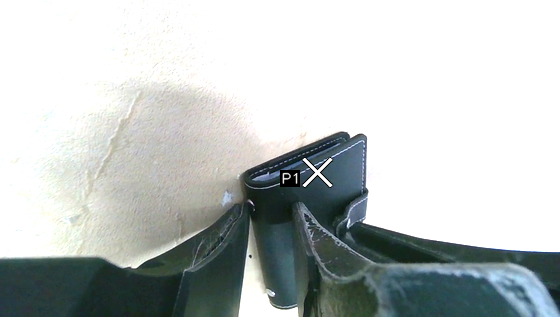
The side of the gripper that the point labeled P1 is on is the right.
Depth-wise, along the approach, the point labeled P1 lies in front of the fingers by 1.7 centimetres.
